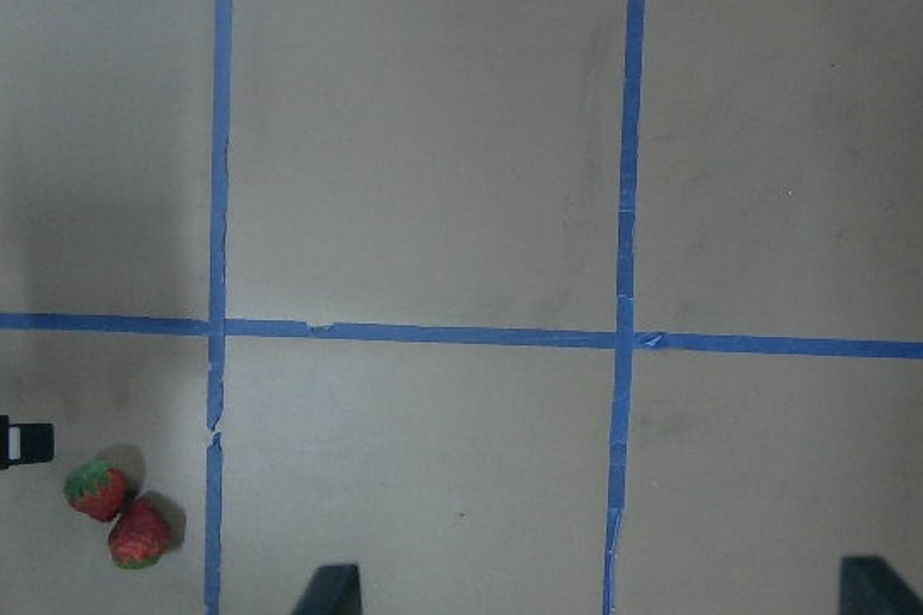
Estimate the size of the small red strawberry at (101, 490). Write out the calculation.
Actual span ≈ 3.5 cm
Edges: (69, 475), (122, 501)
Span in the image = √((122 - 69)² + (501 - 475)²) = 59 px
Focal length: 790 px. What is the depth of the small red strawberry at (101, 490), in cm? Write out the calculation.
Distance from the camera = focal length · actual span / span in the image = 790 · 3.5 / 59 = 46.9 cm
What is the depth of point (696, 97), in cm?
45.8
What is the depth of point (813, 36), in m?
0.455
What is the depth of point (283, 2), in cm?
46.1
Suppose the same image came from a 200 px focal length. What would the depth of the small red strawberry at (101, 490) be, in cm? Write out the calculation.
Distance from the camera = focal length · actual span / span in the image = 200 · 3.5 / 59 = 11.9 cm
